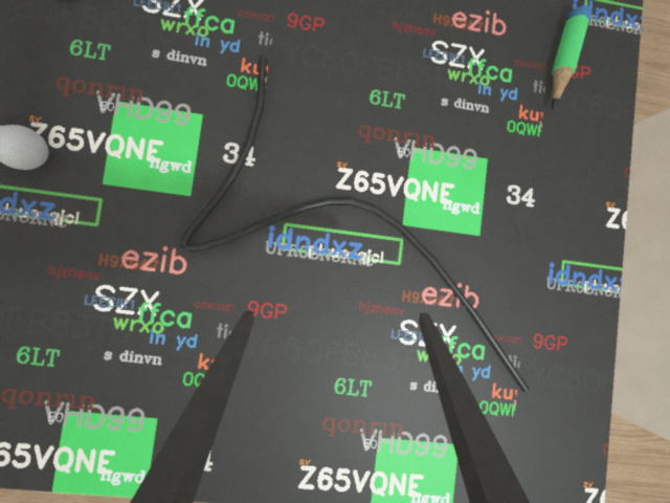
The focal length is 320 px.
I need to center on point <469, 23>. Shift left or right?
I'd say right.
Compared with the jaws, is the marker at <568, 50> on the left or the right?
Right, no doubt.
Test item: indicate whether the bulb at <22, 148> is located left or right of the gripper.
I'm going with left.
